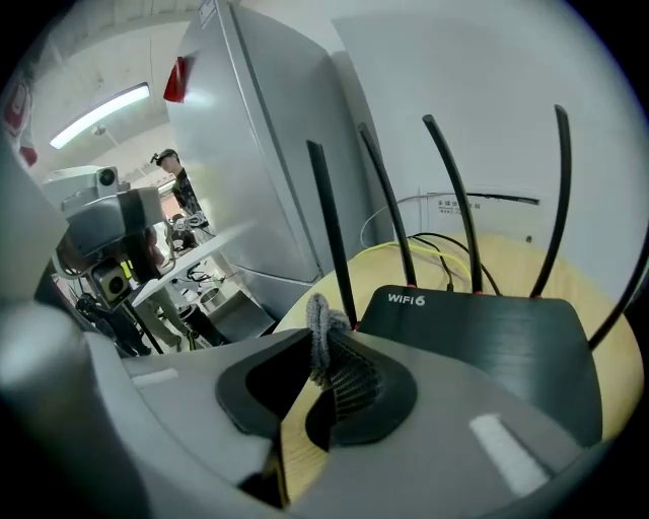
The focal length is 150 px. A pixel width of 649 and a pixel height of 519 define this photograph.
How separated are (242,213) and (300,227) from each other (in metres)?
0.168

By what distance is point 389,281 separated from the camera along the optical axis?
244 millimetres

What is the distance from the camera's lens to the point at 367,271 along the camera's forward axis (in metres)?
0.285

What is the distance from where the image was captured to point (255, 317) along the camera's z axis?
22.69 inches

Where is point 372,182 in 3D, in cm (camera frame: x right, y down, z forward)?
(21.4, -31.7, 60.9)

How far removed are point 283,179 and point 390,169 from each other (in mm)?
305

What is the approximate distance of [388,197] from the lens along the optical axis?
0.137 m

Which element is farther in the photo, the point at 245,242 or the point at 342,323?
the point at 245,242

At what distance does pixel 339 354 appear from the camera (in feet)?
0.284

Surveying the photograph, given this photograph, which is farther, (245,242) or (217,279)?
(217,279)

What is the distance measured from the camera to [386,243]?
1.046ft

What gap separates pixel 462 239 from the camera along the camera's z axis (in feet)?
0.867

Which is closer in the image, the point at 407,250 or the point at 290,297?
the point at 407,250

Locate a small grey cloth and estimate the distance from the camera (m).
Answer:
(319, 322), 0.105 m

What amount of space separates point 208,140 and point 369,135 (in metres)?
0.390

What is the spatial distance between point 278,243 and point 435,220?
41.1cm

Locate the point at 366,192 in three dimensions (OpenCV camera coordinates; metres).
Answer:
(0.190, -0.282, 0.630)

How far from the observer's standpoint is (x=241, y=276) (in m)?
0.643
